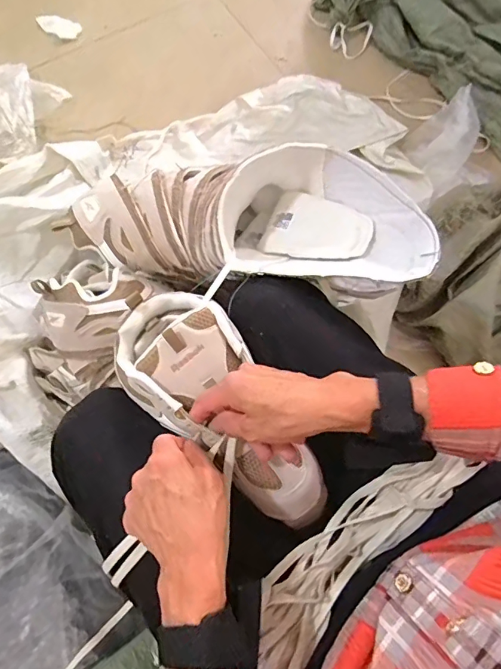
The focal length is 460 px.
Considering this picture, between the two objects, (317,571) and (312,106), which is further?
(312,106)

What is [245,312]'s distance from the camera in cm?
46.5

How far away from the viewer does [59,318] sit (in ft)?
1.669

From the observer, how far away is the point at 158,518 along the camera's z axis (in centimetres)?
33.1

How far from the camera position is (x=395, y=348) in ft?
2.715

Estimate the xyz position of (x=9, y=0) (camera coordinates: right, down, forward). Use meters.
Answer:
(-0.594, -0.821, 1.121)

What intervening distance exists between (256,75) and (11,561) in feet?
3.449

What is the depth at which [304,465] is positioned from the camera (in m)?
0.422

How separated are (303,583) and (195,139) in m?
0.831

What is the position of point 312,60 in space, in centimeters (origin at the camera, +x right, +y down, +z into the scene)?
(14.1, -62.4, 103.8)

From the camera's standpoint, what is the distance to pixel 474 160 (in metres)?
0.948

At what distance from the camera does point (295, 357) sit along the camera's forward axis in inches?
17.63

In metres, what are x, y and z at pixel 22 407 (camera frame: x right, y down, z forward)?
(-0.344, 0.111, 0.691)

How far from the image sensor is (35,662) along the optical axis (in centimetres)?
53.4

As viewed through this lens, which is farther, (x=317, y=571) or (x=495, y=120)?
(x=495, y=120)

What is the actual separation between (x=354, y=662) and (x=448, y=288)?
0.626 m

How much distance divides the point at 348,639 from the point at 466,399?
0.620ft

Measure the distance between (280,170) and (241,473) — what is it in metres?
0.335

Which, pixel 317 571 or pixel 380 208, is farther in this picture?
pixel 380 208

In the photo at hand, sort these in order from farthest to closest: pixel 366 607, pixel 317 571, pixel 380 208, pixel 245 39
pixel 245 39, pixel 380 208, pixel 317 571, pixel 366 607

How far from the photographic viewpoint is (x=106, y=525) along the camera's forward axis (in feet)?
1.339

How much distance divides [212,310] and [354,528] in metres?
0.234

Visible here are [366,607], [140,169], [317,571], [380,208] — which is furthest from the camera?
[140,169]
